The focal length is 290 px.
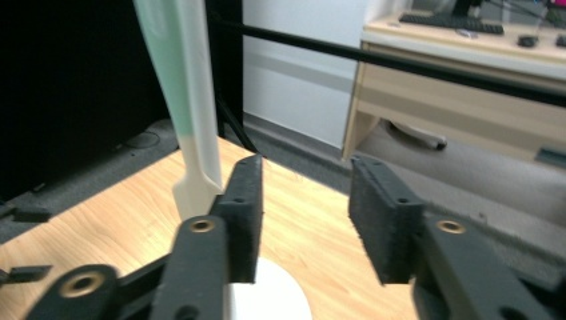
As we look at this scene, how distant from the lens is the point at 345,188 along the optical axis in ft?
5.06

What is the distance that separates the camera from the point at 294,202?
1.884 feet

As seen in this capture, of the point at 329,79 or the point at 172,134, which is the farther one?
the point at 172,134

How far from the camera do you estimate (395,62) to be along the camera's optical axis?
98.7 centimetres

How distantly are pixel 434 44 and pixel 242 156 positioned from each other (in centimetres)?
96.2

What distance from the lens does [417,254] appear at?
72 millimetres

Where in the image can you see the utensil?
(183, 100)

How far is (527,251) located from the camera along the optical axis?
1237mm

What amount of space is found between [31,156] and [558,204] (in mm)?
2512

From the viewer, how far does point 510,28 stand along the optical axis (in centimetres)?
135.5

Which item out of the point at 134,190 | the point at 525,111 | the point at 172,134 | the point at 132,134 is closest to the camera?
the point at 134,190

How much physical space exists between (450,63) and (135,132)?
1.59m

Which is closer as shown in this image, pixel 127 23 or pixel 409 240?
pixel 409 240

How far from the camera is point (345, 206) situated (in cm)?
57.1

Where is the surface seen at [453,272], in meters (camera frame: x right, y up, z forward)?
(0.032, -0.021, 0.054)

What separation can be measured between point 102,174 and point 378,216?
1.74m

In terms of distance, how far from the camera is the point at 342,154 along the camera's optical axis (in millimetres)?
1686

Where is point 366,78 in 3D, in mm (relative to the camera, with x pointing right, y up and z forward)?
(414, 404, 1429)
